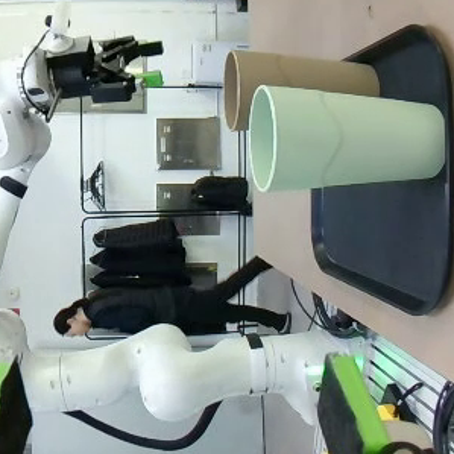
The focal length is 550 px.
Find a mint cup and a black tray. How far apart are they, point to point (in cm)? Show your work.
Mint cup: at (313, 138), depth ≈ 39.8 cm
Black tray: at (380, 236), depth ≈ 55.3 cm
Offset in the image plane ≈ 14.3 cm
Depth offset = 55.3 − 39.8 = 15.5 cm
Distance = √(offset in the image plane² + depth offset²) = √(14.3² + 15.5²) = 21.1 cm
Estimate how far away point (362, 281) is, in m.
0.59
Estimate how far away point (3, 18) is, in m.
4.43
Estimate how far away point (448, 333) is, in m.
0.42
